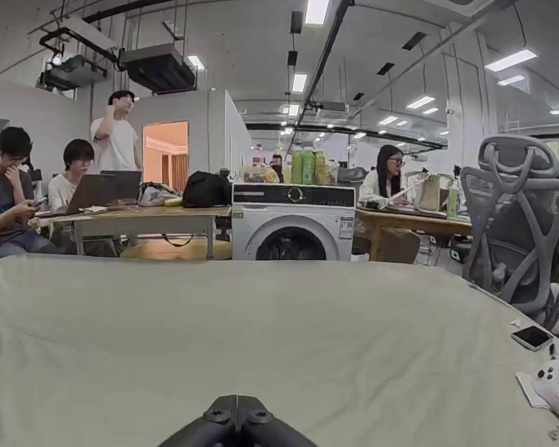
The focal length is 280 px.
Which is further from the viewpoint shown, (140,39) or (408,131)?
(408,131)

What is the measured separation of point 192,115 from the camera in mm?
5860

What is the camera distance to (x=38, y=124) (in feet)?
12.35

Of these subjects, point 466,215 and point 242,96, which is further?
point 242,96

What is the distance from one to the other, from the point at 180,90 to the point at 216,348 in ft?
21.85

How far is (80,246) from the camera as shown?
1.28m

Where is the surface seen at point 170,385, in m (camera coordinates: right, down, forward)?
(-0.139, 0.209, 0.299)

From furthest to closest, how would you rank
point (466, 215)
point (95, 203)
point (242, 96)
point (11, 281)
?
point (242, 96)
point (466, 215)
point (95, 203)
point (11, 281)

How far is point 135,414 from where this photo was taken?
0.778 ft

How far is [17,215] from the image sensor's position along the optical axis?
1121 mm

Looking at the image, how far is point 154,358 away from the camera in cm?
35.5

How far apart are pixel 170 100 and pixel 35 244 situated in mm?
5533

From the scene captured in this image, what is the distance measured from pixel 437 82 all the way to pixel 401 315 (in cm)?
760.7

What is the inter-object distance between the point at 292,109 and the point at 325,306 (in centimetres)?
817.9

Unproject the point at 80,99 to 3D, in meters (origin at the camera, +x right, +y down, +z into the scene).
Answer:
(-4.242, -3.057, 4.864)

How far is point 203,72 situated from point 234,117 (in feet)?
6.05

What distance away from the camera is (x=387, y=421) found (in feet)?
0.85

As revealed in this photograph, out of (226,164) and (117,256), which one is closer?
(117,256)

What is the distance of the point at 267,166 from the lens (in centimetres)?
150.0

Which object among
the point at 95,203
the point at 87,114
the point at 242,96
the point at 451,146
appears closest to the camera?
the point at 95,203

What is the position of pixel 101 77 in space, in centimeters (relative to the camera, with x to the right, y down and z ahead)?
(-359.9, -336.4, 472.5)

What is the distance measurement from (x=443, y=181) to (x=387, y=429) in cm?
139.5

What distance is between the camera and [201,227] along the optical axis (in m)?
1.31
